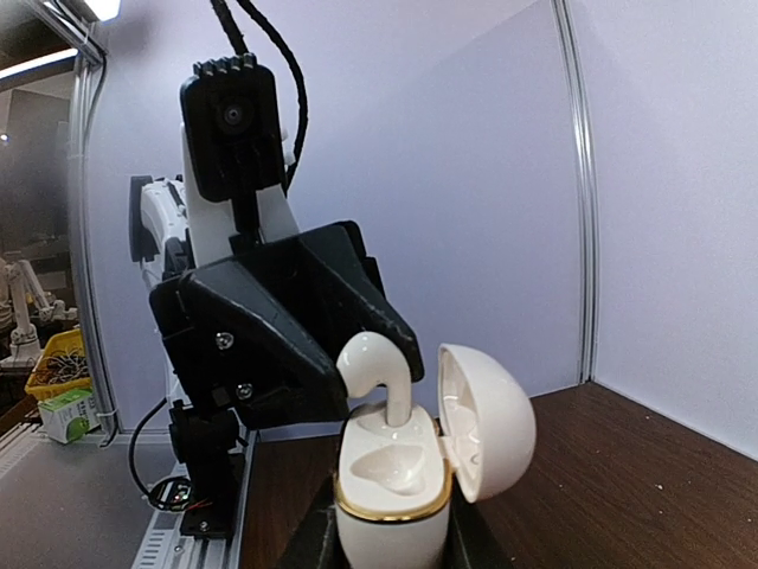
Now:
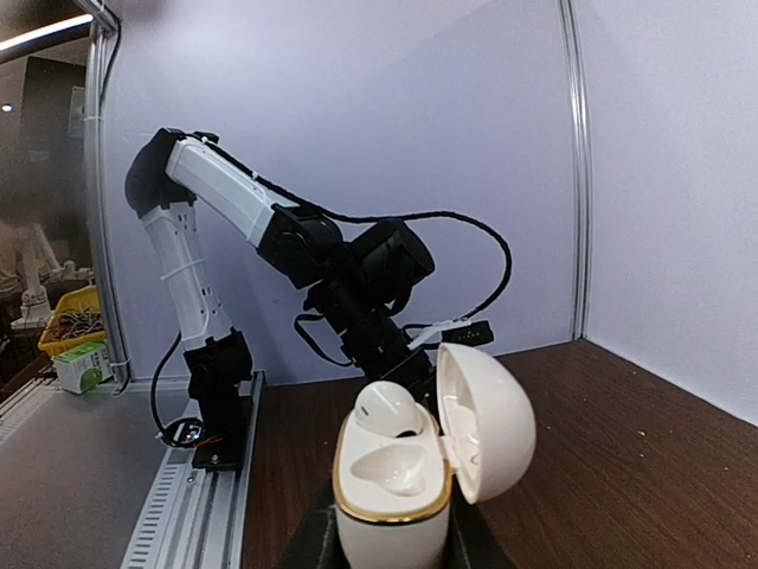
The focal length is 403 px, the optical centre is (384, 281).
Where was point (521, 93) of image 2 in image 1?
[523, 125]
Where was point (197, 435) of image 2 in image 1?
[186, 496]
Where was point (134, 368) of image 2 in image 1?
[121, 418]
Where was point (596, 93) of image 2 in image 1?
[600, 122]
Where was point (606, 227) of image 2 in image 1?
[615, 263]
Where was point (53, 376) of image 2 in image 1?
[39, 422]
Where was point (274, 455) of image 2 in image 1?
[267, 521]
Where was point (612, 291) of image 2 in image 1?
[622, 330]
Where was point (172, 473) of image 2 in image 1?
[159, 539]
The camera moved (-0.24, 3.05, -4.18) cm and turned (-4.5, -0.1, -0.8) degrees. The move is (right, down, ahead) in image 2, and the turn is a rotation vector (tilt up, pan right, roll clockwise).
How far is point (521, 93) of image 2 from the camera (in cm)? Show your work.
Match in image 1: (523, 125)
Lens distortion: too large to triangulate
Depth by eye ≈ 76.4 cm
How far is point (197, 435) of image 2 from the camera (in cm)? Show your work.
Match in image 1: (186, 496)
Lens distortion: too large to triangulate
Depth by eye ≈ 52.3 cm
